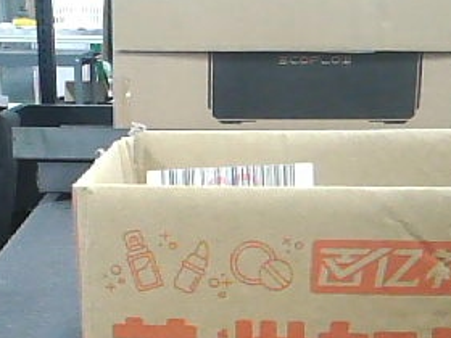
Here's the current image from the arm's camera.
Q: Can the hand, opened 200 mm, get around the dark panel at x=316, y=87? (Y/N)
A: Y
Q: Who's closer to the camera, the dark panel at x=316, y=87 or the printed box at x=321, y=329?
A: printed box
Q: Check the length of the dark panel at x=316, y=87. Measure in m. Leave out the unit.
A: 0.23
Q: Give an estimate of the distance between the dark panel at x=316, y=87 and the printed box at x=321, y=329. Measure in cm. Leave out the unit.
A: 60
